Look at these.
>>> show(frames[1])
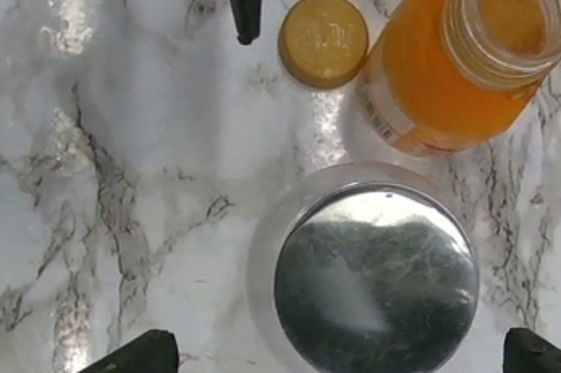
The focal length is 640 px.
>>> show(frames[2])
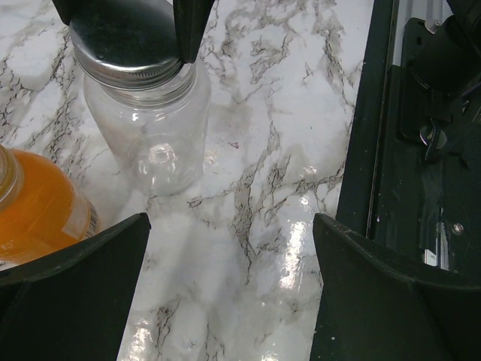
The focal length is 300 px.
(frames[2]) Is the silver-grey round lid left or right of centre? Left.
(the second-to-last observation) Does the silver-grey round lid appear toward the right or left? Right.
